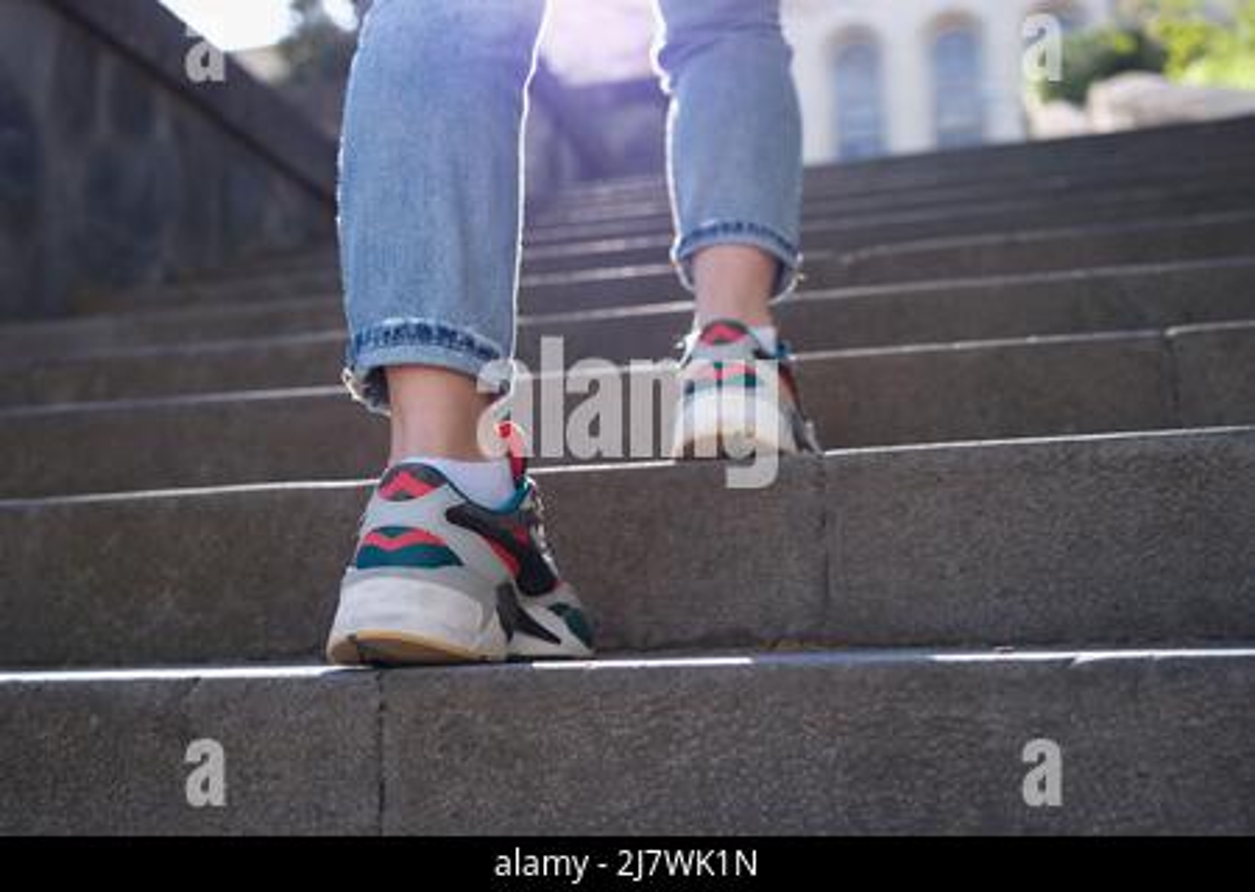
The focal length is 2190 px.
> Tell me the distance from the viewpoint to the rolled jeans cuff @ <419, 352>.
About 122 cm.
